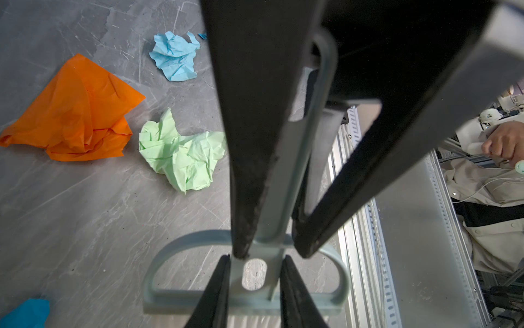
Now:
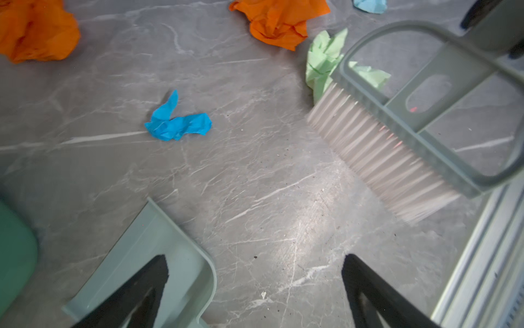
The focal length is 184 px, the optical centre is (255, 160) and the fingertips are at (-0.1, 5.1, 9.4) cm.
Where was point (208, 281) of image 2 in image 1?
out of view
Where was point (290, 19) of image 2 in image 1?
[102, 122]
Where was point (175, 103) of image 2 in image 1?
out of view
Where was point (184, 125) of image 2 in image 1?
out of view
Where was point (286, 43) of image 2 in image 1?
[109, 151]
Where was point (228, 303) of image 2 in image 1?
out of view
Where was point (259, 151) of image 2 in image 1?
[141, 276]
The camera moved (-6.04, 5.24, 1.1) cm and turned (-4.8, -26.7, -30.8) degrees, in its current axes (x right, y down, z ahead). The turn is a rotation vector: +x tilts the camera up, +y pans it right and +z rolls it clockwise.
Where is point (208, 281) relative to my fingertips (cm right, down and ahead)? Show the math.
Same point in image 1: out of view, so can't triangulate
Depth: about 21.0 cm
Right of the camera: about -5.4 cm
Down from the camera: about 12.9 cm
From the fingertips = (right, down, depth) - fingertips = (-5.4, 12.9, 21.0) - (-0.1, 5.1, 9.4) = (-5.3, 7.8, 11.6) cm
Would closing now pinch that exact spot? no
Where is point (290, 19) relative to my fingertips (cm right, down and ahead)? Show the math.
Same point in image 1: (102, 122)
Lens distortion: small, but non-square pixels can throw off triangulation
Depth: about 22.0 cm
Right of the camera: about 4.2 cm
Down from the camera: about -15.8 cm
From the fingertips = (right, down, depth) - fingertips = (4.2, -15.8, 22.0) - (-0.1, 5.1, 9.4) = (4.3, -20.9, 12.6) cm
Would closing now pinch that exact spot? no
